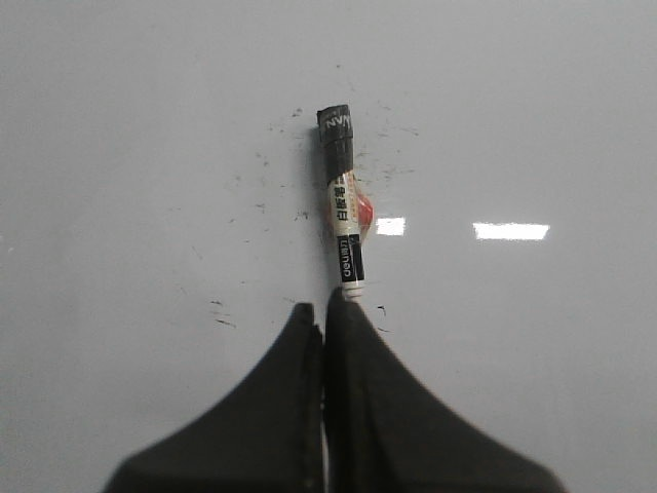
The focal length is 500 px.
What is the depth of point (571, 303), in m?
0.316
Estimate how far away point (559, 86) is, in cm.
33.0
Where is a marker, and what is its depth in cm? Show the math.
Location: (334, 120)
Opposite edges: (330, 203), (358, 200)
Apparent span = √((358 − 330)² + (203 − 200)²) = 28 px
True span ≈ 1.8 cm
Depth = focal length × true span ÷ apparent span = 500 × 1.8 ÷ 28 = 32.1 cm
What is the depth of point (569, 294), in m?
0.317
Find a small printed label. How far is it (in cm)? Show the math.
Location: (350, 256)
Opposite edges: (348, 235), (353, 280)
Apparent span = √((353 − 348)² + (280 − 235)²) = 45 px
True span ≈ 2.7 cm
Depth = focal length × true span ÷ apparent span = 500 × 2.7 ÷ 45 = 30.0 cm
